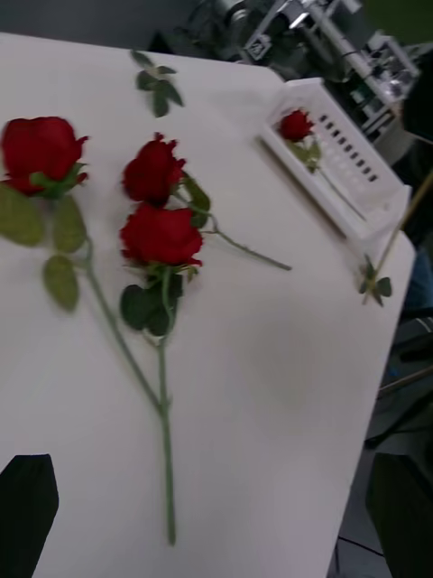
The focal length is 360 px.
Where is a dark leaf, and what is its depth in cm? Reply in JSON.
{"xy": [167, 88], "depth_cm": 62.3}
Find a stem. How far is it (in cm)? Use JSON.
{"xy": [94, 282], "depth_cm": 35.5}
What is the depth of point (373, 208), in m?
0.916
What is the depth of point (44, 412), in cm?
27.6
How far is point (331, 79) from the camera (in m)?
3.437
